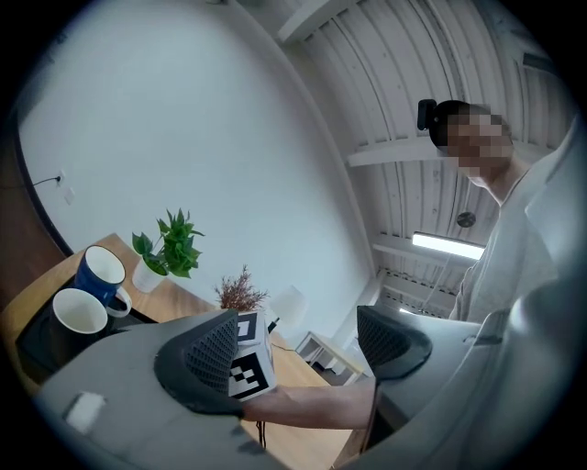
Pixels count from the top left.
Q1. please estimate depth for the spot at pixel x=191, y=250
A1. 404 millimeters

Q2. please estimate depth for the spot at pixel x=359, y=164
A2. 1461 millimeters

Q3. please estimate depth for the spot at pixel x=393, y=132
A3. 1153 millimeters

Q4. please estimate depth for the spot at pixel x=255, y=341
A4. 103 millimeters

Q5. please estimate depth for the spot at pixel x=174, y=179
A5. 737 millimeters

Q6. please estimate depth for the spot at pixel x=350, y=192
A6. 1759 millimeters

